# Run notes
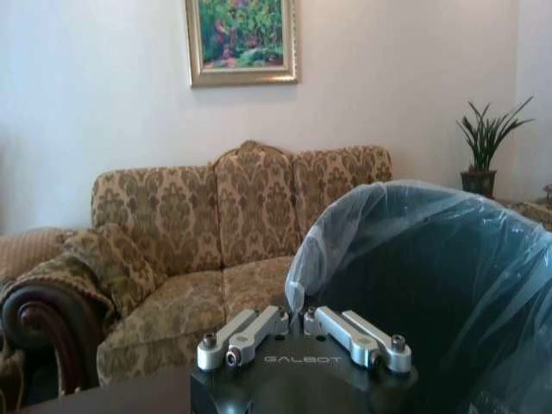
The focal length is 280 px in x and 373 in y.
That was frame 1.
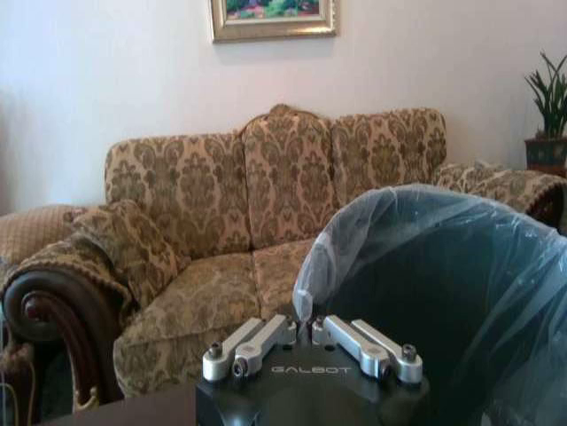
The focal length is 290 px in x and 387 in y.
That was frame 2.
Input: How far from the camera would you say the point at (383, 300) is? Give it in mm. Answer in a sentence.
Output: From the lens, the point at (383, 300) is about 285 mm away.
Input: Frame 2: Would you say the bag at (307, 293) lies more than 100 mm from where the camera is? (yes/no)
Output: yes
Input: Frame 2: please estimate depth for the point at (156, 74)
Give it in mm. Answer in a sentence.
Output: In camera coordinates, the point at (156, 74) has a depth of 1766 mm.
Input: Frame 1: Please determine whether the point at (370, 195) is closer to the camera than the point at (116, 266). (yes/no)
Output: yes
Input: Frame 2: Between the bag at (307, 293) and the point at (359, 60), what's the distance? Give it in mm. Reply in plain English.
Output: Straight-line distance, the bag at (307, 293) to the point at (359, 60): 1997 mm.
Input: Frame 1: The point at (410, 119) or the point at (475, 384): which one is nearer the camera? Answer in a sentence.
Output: Measured from the camera, the closer of the point at (410, 119) and the point at (475, 384) is the point at (475, 384).
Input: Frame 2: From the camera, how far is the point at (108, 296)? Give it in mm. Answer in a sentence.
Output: The point at (108, 296) appears at a camera distance of 1063 mm.
